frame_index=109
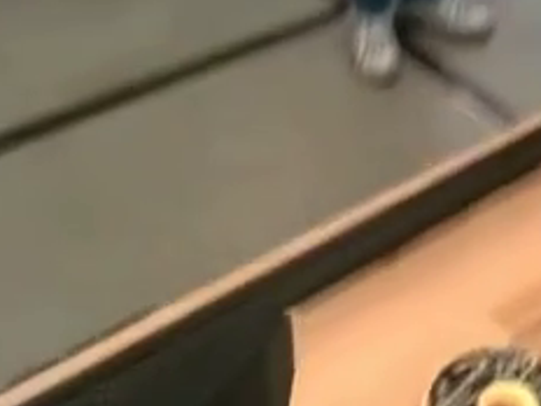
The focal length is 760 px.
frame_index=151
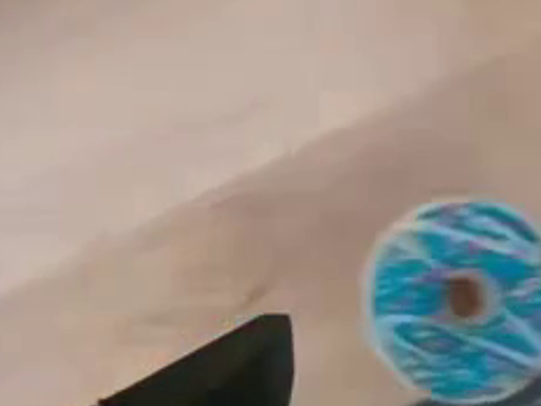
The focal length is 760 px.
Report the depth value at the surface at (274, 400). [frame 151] About 0.10 m
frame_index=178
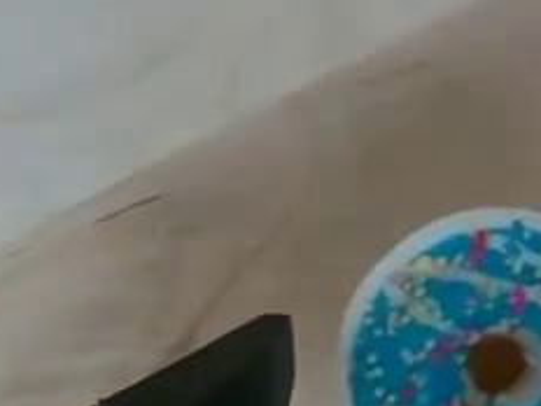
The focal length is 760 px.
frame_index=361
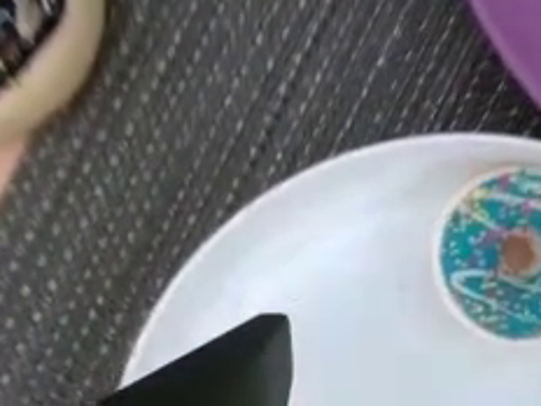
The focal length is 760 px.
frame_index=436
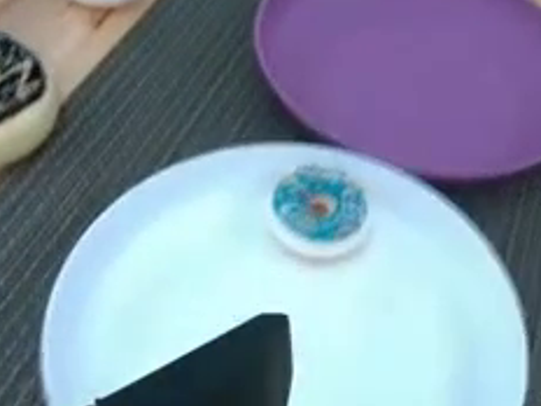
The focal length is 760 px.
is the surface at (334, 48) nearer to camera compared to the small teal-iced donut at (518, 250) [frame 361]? No
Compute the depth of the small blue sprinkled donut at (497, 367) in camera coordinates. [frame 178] About 0.10 m
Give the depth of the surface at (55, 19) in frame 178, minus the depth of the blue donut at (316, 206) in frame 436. -0.23 m
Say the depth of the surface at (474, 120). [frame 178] About 0.12 m
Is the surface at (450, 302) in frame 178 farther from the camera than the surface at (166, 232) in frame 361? No
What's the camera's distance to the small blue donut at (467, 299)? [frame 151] About 0.17 m
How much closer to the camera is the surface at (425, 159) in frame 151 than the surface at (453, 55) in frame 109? 1.76 m
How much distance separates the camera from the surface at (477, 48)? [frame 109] About 1.97 m
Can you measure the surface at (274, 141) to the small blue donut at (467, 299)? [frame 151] About 0.06 m
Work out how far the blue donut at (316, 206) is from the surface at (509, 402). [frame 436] About 0.13 m
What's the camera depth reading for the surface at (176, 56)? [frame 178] About 0.13 m
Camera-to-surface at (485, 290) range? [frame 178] About 0.10 m
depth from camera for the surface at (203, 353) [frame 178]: About 0.09 m
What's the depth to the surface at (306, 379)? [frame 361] About 0.22 m
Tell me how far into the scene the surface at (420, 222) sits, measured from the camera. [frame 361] About 0.21 m
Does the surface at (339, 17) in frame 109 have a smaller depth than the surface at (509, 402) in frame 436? No
